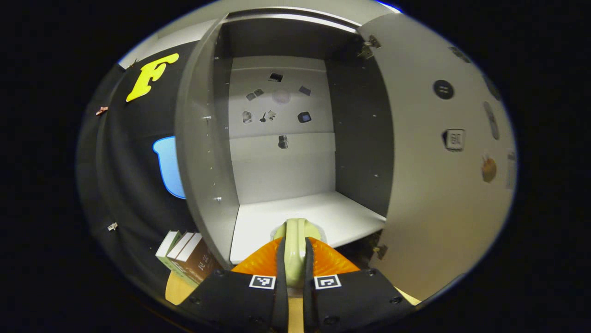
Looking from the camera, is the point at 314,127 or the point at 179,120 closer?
the point at 179,120

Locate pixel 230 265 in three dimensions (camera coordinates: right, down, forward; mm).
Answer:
(-112, 194, 190)

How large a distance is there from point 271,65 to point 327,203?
60.0cm

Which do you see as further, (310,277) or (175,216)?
(175,216)

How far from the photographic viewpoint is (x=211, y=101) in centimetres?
23.6

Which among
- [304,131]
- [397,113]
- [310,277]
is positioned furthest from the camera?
[304,131]

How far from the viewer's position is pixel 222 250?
18.8cm

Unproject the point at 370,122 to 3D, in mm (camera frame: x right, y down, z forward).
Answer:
(197, -134, 329)

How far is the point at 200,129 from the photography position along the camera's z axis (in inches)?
7.41

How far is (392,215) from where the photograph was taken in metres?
0.265

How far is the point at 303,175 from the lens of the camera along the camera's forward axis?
521 millimetres

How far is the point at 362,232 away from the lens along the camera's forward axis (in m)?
0.264

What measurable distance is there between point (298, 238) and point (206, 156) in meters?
0.200

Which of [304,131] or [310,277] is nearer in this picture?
[310,277]

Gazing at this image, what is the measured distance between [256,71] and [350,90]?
34.2 cm

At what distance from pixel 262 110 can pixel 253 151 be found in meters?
0.161

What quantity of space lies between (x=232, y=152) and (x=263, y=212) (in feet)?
0.750

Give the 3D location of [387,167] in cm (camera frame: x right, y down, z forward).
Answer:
(21.5, -0.3, 29.5)

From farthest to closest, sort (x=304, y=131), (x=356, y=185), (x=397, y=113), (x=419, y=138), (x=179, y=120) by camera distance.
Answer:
(x=304, y=131)
(x=356, y=185)
(x=397, y=113)
(x=419, y=138)
(x=179, y=120)

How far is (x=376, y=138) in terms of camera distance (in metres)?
0.321

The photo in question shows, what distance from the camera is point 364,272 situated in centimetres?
6.2

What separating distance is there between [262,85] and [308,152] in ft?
1.062

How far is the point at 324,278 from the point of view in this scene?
0.063 metres
